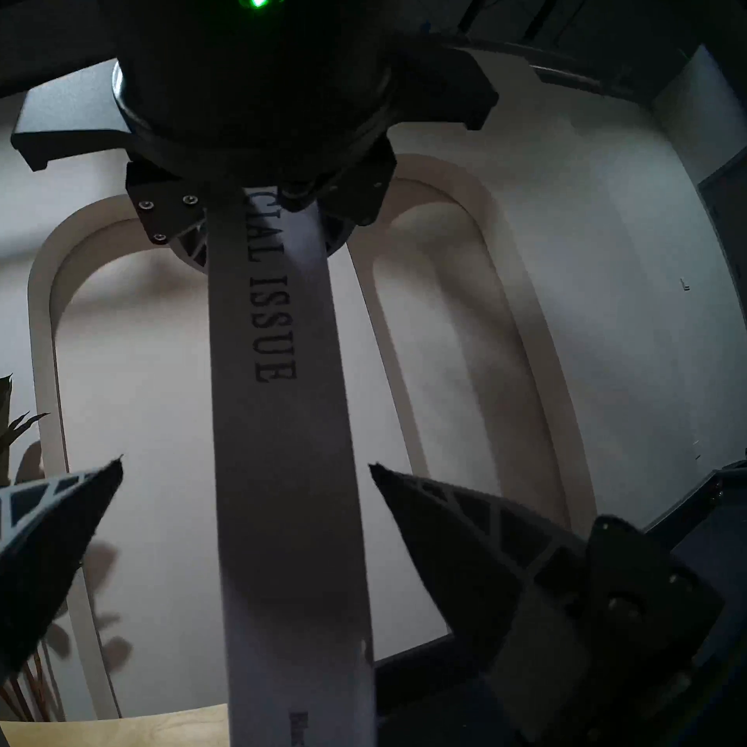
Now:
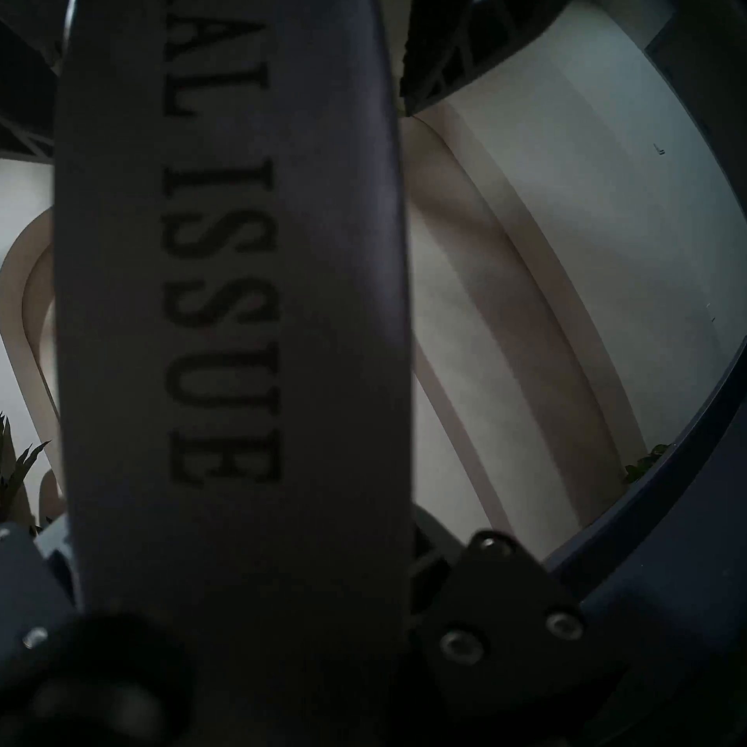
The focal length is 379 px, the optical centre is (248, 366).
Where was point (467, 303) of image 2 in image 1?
[466, 388]
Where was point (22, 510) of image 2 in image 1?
[0, 472]
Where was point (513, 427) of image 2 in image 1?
hidden
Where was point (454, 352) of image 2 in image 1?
[444, 430]
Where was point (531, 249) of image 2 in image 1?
[538, 352]
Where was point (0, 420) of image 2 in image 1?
[7, 382]
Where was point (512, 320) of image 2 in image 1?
[505, 414]
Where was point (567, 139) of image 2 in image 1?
[596, 259]
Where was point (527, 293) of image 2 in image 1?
[525, 392]
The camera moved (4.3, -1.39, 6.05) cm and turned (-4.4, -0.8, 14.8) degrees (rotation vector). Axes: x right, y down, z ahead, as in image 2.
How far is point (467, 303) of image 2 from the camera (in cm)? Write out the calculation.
Same point in image 1: (466, 388)
Lens distortion: too large to triangulate
Depth by eye ≈ 153.1 cm
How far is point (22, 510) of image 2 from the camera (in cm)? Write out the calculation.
Same point in image 1: (0, 472)
Lens distortion: too large to triangulate
Depth by eye ≈ 126.4 cm
